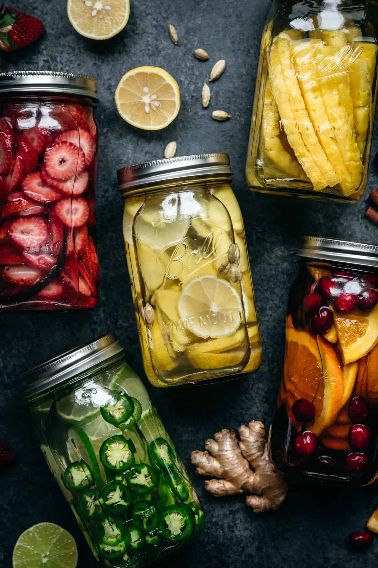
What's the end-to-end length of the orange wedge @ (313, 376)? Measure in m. 0.078 m.
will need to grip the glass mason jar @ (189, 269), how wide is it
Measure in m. 0.092 m.
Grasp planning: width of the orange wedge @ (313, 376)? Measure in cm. 4.7 cm.
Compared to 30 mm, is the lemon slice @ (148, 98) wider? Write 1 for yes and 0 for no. 1
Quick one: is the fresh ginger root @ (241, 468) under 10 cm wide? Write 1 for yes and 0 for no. 1
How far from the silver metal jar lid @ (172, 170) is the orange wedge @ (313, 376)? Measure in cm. 19.4 cm.
